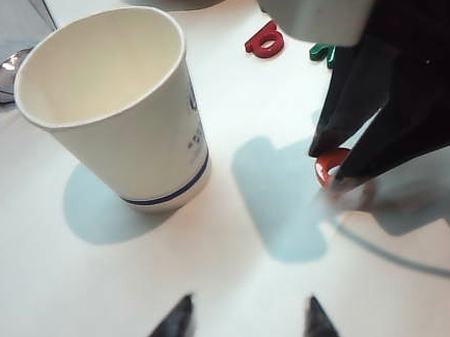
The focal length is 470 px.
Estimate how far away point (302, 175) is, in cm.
25.4
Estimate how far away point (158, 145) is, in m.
0.208
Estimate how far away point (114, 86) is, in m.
0.246
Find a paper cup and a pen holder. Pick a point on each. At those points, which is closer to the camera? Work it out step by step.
Paper cup: pixel (105, 84), depth ~ 24.2 cm
Pen holder: pixel (3, 17), depth ~ 27.8 cm
Comparison: 24.2 < 27.8
Closer to the camera: paper cup
